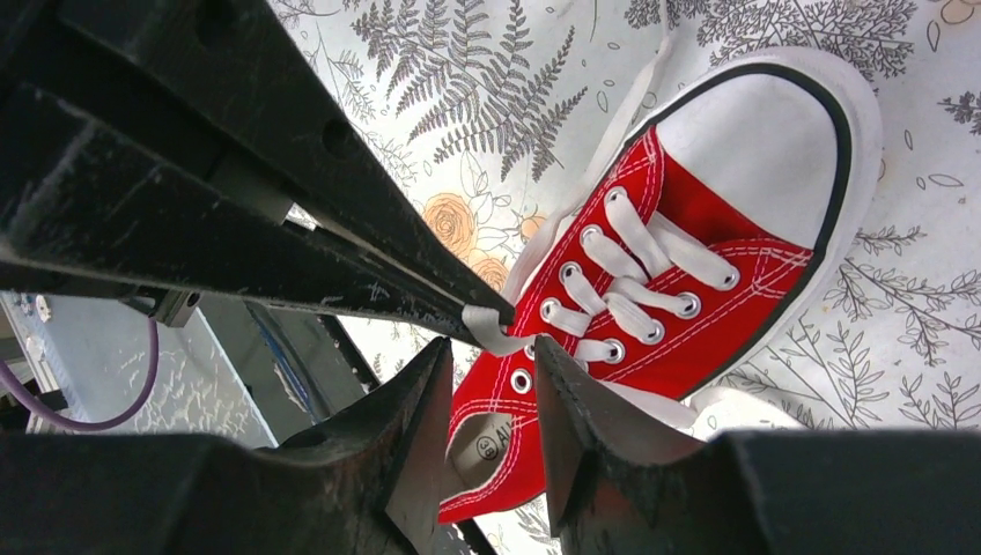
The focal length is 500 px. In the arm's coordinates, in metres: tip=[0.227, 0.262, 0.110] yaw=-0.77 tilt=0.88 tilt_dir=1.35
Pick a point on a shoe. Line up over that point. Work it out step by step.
Shoe: at (696, 253)
Going straight down, the gripper lands at: (492, 344)
Offset right in the picture ≈ 0.045 m
Offset up in the picture ≈ 0.024 m
Picture right, in the arm's axes = (cos(yaw), sin(yaw)) = (cos(-0.77), sin(-0.77)) = (0.718, -0.696)
Picture up, in the arm's axes = (-sin(yaw), cos(yaw)) = (0.696, 0.718)
Move = offset right * picture right + offset up * picture up = 0.045 * (0.718, -0.696) + 0.024 * (0.696, 0.718) = (0.049, -0.014) m
Target = tip + move = (0.227, 0.262) + (0.049, -0.014) = (0.276, 0.248) m
Distance to move = sqrt(0.049^2 + (-0.014)^2) = 0.051 m
Already lined up (within 0.02 m)? 0.051 >= 0.02, so no
